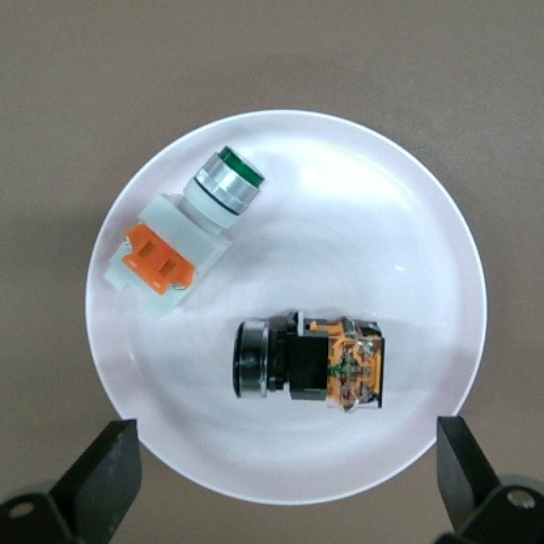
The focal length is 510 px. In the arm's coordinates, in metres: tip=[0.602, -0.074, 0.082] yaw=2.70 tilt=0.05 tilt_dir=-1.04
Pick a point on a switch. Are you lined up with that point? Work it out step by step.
Switch: at (307, 362)
Spot straight below the gripper: (301, 365)
Gap right in the picture ≈ 0.003 m
Gap up in the picture ≈ 0.001 m
Picture right, in the arm's axes = (cos(yaw), sin(yaw)) = (cos(2.70), sin(2.70)) = (-0.904, 0.427)
Picture up, in the arm's axes = (-sin(yaw), cos(yaw)) = (-0.427, -0.904)
Move = gap right × picture right + gap up × picture up = 0.003 × (-0.904, 0.427) + 0.001 × (-0.427, -0.904) = (-0.003, 0.000) m
Target = tip + move = (0.602, -0.074) + (-0.003, 0.000) = (0.599, -0.074) m
Distance to move = √((-0.003)² + 0.000²) = 0.003 m
Lined up (within 0.02 m)? 0.003 < 0.02, so yes
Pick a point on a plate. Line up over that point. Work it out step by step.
Plate: at (423, 241)
Spot straight below the gripper: (301, 365)
Gap right in the picture ≈ 0.057 m
Gap up in the picture ≈ 0.052 m
Picture right, in the arm's axes = (cos(yaw), sin(yaw)) = (cos(2.70), sin(2.70)) = (-0.904, 0.427)
Picture up, in the arm's axes = (-sin(yaw), cos(yaw)) = (-0.427, -0.904)
Move = gap right × picture right + gap up × picture up = 0.057 × (-0.904, 0.427) + 0.052 × (-0.427, -0.904) = (-0.074, -0.023) m
Target = tip + move = (0.602, -0.074) + (-0.074, -0.023) = (0.528, -0.097) m
Distance to move = √((-0.074)² + (-0.023)²) = 0.077 m
Lined up to begin with (within 0.02 m)? 0.077 ≥ 0.02, so no
